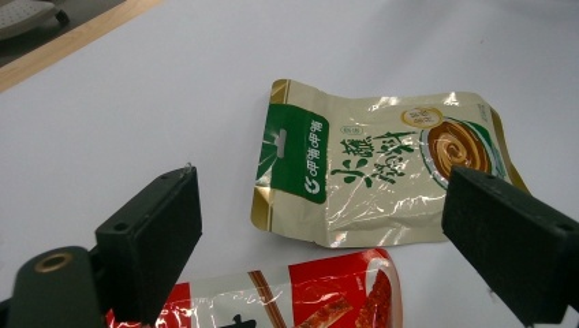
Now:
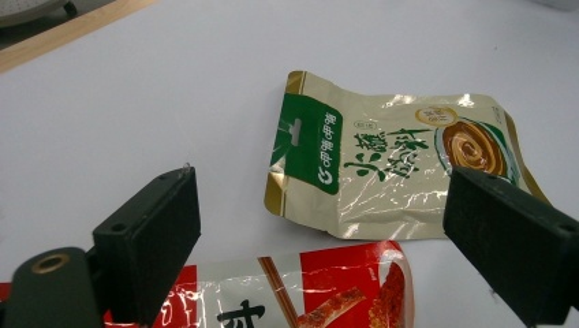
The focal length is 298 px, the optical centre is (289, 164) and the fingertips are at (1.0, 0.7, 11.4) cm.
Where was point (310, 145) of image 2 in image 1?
[296, 155]
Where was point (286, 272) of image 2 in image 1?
[276, 285]
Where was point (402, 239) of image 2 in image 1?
[389, 245]
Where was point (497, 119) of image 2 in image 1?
[483, 117]
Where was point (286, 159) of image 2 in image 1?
[271, 172]
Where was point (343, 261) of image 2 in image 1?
[331, 272]
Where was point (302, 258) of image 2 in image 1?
[291, 271]
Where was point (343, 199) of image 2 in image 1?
[330, 207]
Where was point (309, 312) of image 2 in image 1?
[298, 324]
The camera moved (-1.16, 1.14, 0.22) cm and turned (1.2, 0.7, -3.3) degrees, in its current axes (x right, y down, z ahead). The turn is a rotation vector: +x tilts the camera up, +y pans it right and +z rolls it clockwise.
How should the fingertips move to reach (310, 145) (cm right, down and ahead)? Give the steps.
Match in image 1: (296, 155)
Lens distortion: small
With the camera's turn undone = (296, 155) rotated by (-1.2, -0.7, 3.3) degrees = (293, 162)
Disparity in x = 293 - 310 = -17 px
Pixels from centre = 293 - 289 = 4 px
Depth = (focal length * move right - pixels from centre * move ahead) / disparity = (298 * (-1.16) - 4 * 0.22) / (-17) = (-345.68 - 0.88) / (-17) = -346.56 / (-17) = 20.4 cm
Right of the camera = (x - centre x) * depth / focal length = (310 - 289) * 20.4 / 298 = 1.4 cm
Down from the camera = (y - centre y) * depth / focal length = (145 - 164) * 20.4 / 298 = -1.3 cm
Offset = (right, down, depth) - fingertips = (1.4, -1.3, 20.4) - (1.0, 0.7, 11.4) = (0.4, -2.0, 9.0) cm
Between the fingers? no
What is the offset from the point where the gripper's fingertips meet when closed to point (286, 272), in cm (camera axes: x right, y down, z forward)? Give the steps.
Match in image 1: (276, 285)
Lens distortion: small
With the camera's turn undone = (276, 285) rotated by (-1.2, -0.7, 3.3) degrees = (265, 291)
Disparity in x = 265 - 286 = -21 px
Pixels from centre = 265 - 289 = -24 px
Depth = (focal length * move right - pixels from centre * move ahead) / disparity = (298 * (-1.16) - (-24) * 0.22) / (-21) = (-345.68 - (-5.28)) / (-21) = -340.4 / (-21) = 16.2 cm
Right of the camera = (x - centre x) * depth / focal length = (286 - 289) * 16.2 / 298 = -0.2 cm
Down from the camera = (y - centre y) * depth / focal length = (272 - 164) * 16.2 / 298 = 5.9 cm
Offset = (right, down, depth) - fingertips = (-0.2, 5.9, 16.2) - (1.0, 0.7, 11.4) = (-1.2, 5.2, 4.8) cm
Between the fingers? no
